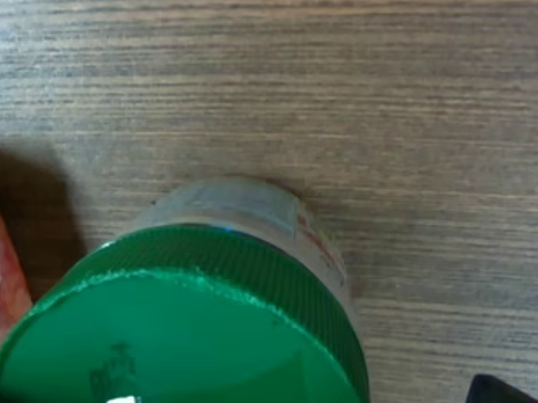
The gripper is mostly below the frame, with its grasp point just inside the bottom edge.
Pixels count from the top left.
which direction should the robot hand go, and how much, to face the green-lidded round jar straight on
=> Left by 4 mm, up by 12 mm.
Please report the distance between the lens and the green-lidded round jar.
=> 81 mm.
